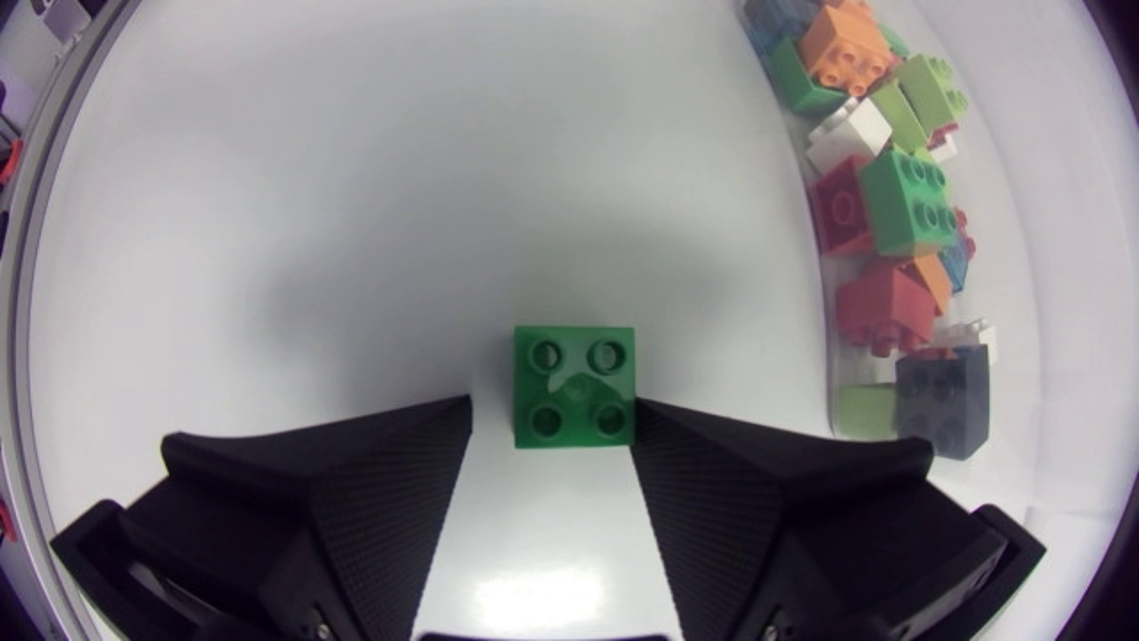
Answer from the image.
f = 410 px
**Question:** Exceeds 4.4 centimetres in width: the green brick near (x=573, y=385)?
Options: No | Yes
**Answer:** No

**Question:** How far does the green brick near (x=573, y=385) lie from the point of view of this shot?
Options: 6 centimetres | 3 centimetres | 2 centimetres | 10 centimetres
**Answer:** 10 centimetres

